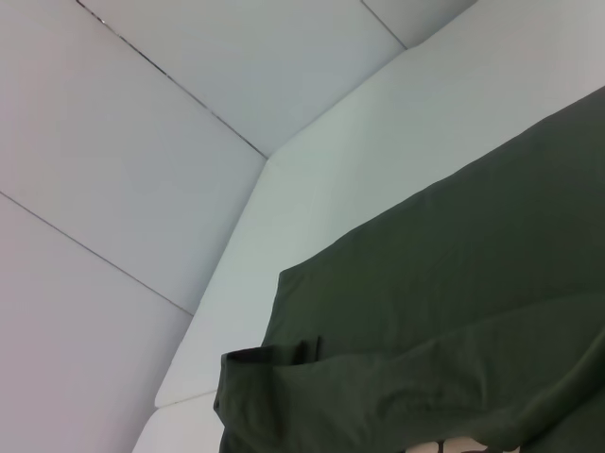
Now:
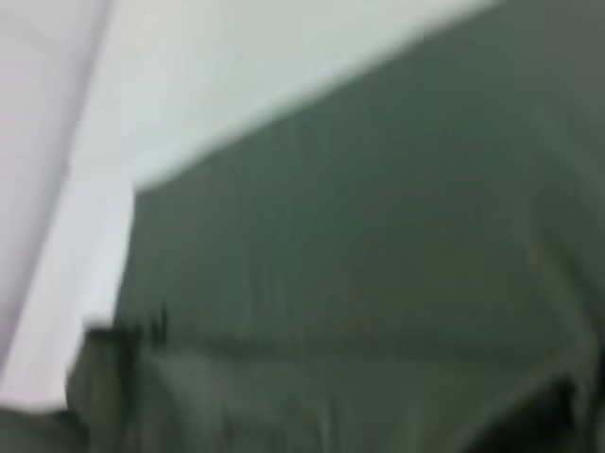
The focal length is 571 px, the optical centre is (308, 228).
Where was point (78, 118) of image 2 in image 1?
[173, 345]
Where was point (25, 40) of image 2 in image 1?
[137, 272]
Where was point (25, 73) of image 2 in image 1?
[132, 302]
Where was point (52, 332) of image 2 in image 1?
out of view
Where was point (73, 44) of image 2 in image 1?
[179, 277]
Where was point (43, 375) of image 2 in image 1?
out of view
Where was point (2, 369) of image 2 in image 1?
out of view
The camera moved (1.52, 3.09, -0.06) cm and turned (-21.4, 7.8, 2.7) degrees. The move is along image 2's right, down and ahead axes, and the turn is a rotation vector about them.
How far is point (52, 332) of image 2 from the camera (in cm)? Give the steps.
Match in image 1: out of view, so can't triangulate
Depth ≈ 70.9 cm
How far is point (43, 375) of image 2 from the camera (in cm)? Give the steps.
Match in image 1: out of view, so can't triangulate
Depth ≈ 68.3 cm
